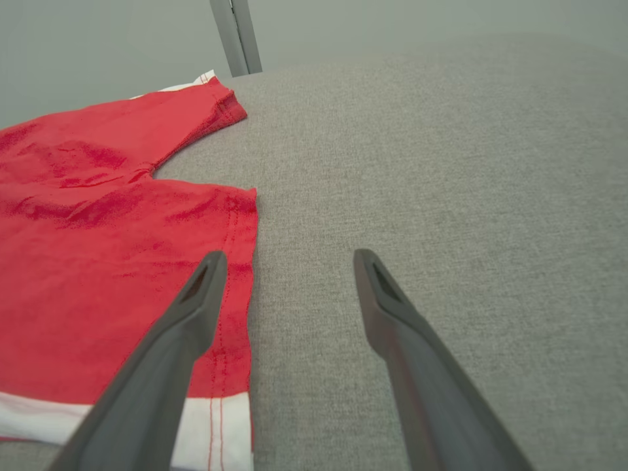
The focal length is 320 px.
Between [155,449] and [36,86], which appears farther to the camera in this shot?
[36,86]

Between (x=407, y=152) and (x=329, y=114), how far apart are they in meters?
0.08

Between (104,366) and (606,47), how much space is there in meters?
1.00

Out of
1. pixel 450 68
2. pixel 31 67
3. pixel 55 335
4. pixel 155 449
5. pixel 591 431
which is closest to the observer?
pixel 155 449

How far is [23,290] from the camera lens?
169mm

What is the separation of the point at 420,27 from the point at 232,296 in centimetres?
71.4

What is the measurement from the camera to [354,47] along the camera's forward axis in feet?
2.18

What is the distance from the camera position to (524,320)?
0.462ft

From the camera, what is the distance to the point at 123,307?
0.508 ft

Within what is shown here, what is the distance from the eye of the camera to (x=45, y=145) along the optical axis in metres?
0.25

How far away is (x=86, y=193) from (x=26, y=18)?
66.5 centimetres

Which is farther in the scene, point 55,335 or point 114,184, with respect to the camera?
point 114,184

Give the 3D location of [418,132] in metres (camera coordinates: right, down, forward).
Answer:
(0.072, -0.071, 0.229)

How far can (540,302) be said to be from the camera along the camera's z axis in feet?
0.47

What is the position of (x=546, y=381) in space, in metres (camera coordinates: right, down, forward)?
(0.087, 0.055, 0.127)

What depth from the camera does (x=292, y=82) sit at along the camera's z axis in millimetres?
326

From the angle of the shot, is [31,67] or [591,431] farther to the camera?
[31,67]

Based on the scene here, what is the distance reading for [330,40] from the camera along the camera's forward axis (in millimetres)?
651

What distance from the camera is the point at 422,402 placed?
0.209ft

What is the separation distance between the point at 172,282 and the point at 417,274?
120 millimetres

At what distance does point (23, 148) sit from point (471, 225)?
35.2 cm

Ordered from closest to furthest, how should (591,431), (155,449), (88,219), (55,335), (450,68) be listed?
(155,449) → (591,431) → (55,335) → (88,219) → (450,68)

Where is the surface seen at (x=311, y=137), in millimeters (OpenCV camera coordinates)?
(-2, -73, 240)
